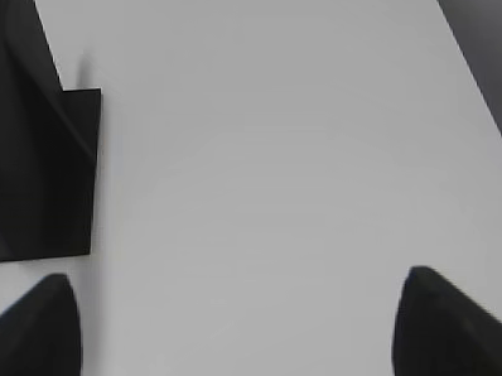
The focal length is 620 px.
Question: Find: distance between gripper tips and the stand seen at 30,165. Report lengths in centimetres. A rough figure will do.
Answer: 30 cm

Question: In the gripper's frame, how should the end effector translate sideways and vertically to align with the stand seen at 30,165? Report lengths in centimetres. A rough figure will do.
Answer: left: 13 cm and down: 7 cm

